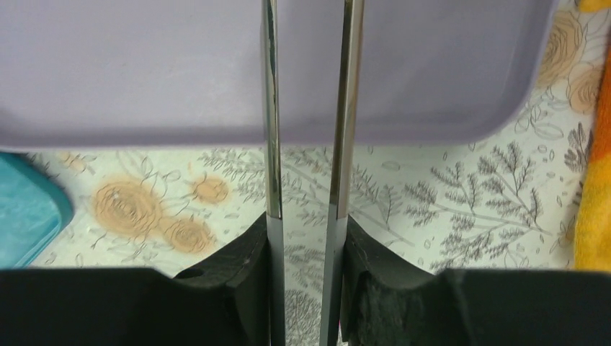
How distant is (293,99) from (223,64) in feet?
0.132

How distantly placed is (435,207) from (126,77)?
0.655ft

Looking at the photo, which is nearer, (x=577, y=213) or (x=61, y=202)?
(x=61, y=202)

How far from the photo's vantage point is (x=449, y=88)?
6.76 inches

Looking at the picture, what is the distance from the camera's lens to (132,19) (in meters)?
0.151

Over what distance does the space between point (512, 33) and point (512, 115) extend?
0.043 m

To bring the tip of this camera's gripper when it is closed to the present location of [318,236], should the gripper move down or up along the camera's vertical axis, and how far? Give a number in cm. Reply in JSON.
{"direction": "down", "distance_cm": 2.3}

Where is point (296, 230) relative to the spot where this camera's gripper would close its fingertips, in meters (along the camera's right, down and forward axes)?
(-0.007, 0.018, 0.060)

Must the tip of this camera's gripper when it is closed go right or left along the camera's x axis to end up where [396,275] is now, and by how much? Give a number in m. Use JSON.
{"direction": "right", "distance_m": 0.021}

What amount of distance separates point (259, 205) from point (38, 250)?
0.146m

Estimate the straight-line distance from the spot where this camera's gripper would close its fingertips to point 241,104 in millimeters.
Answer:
71

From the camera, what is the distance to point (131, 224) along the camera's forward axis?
7.94 inches

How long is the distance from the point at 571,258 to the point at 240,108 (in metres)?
0.262

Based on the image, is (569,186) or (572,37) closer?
(572,37)

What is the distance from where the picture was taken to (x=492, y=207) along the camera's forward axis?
0.689 ft

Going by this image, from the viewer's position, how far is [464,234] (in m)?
0.218

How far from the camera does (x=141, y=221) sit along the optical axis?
7.91 inches

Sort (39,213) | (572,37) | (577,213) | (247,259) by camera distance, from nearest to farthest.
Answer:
1. (247,259)
2. (572,37)
3. (39,213)
4. (577,213)

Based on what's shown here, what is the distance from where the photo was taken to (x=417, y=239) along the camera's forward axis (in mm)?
218

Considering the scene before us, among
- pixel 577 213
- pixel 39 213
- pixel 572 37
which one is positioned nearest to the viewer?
pixel 572 37

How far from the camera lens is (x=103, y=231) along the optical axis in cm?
20.3

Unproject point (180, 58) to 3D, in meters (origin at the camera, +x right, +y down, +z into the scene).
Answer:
(-0.066, -0.060, 0.159)

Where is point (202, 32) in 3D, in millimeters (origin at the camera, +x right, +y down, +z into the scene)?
(-53, -72, 154)

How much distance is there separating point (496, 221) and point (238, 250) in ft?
0.638

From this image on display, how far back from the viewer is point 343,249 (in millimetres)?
100

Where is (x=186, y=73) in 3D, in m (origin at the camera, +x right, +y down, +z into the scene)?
(-0.064, -0.054, 0.162)
